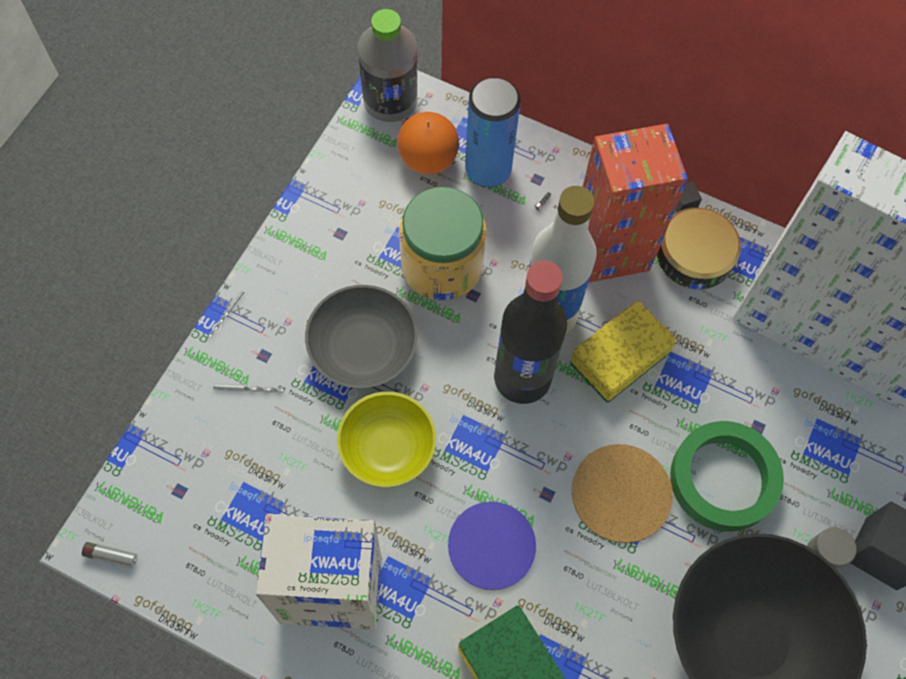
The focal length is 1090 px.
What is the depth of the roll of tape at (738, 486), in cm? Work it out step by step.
True size ≈ 10.5 cm
Edge pixels: (683, 440), (769, 511)
Size in pixels = √((769 - 683)² + (511 - 440)²) = 112 px
Distance = focal length × true size / size in pixels = 1090 × 10.5 / 112 = 102.2 cm
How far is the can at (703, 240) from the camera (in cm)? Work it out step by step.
True size ≈ 8.8 cm
Edge pixels: (684, 287), (715, 212)
Size in pixels = √((715 - 684)² + (287 - 212)²) = 81 px
Distance = focal length × true size / size in pixels = 1090 × 8.8 / 81 = 118.4 cm
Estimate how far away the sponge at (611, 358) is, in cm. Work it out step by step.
True size ≈ 9.6 cm
Edge pixels: (586, 380), (658, 321)
Size in pixels = √((658 - 586)² + (380 - 321)²) = 93 px
Distance = focal length × true size / size in pixels = 1090 × 9.6 / 93 = 112.5 cm
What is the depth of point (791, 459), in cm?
109.0
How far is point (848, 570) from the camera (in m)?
1.05
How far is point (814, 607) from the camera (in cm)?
101.3
